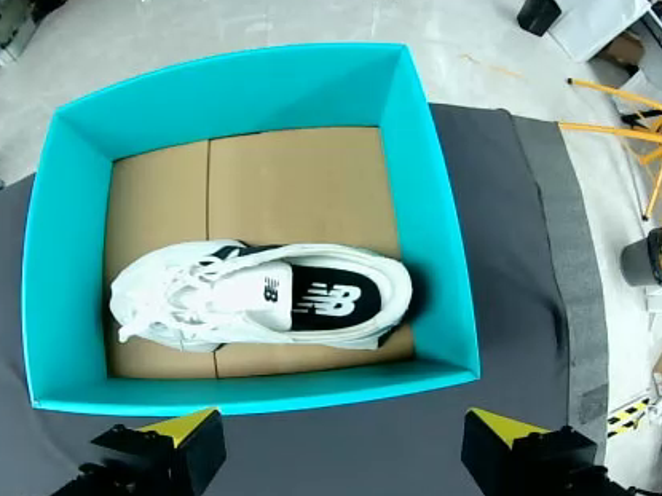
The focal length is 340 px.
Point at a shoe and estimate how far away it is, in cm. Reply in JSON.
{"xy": [190, 297], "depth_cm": 25.5}
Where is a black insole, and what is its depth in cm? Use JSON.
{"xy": [332, 299], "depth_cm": 30.2}
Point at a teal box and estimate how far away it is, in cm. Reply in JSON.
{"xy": [340, 83], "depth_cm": 29.4}
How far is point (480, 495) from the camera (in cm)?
34.2
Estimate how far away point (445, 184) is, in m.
0.23
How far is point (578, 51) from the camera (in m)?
1.38
